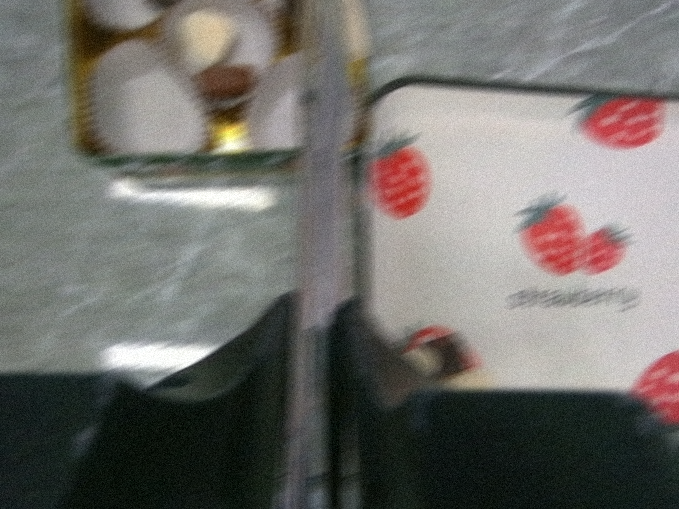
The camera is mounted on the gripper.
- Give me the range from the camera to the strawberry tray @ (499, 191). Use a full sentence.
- Seen from the camera, the strawberry tray @ (499, 191) lies at a depth of 12.6 in.
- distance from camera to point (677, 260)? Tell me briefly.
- The camera's distance to point (677, 260) comes out to 13.4 in.
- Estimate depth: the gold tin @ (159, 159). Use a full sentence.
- The image puts the gold tin @ (159, 159) at a depth of 9.4 in.
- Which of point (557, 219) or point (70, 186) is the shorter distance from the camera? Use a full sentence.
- The nearer to the camera, of point (557, 219) and point (70, 186), is point (70, 186).
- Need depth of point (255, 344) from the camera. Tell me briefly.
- Looking through the camera, point (255, 344) is about 3.8 in away.
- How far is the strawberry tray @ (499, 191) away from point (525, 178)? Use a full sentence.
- The distance separating the strawberry tray @ (499, 191) and point (525, 178) is roughly 1.0 in.
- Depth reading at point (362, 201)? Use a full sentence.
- The estimated depth of point (362, 201) from the camera is 11.3 in.
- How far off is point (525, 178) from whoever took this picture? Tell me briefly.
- The range from the camera to point (525, 178) is 12.7 in.
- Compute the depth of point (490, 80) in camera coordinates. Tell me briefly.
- From the lens, point (490, 80) is about 12.7 in away.
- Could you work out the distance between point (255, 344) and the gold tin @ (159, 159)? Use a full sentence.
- In the real scene, point (255, 344) and the gold tin @ (159, 159) are separated by 7.1 in, point to point.
